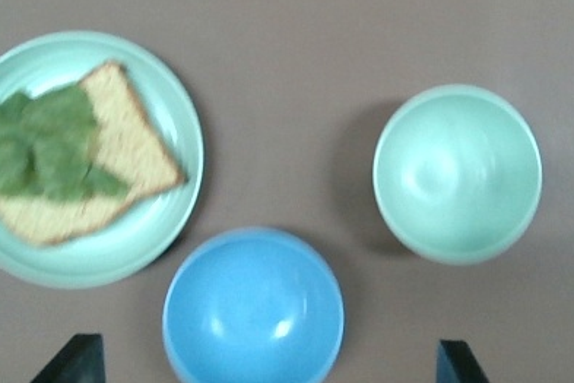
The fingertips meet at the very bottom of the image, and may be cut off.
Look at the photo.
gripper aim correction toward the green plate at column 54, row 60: Left: 7.7 in / up: 4.5 in
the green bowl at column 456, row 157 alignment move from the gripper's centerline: Right: 5.4 in / up: 1.3 in
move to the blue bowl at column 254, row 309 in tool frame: Left: 1.3 in / down: 3.6 in / forward: 11.8 in
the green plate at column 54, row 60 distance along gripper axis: 12.1 in
